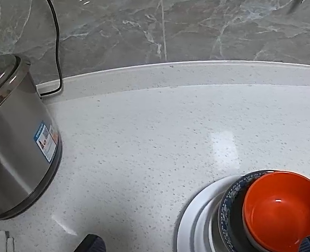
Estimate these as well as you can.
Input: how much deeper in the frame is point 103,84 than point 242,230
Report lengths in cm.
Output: 32.6
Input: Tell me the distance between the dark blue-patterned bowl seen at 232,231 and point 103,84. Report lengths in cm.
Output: 43.8
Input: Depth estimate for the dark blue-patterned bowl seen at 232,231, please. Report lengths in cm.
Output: 22.9
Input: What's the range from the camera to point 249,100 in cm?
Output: 49.6
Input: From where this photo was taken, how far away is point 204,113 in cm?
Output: 47.5
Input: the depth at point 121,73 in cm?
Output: 53.2
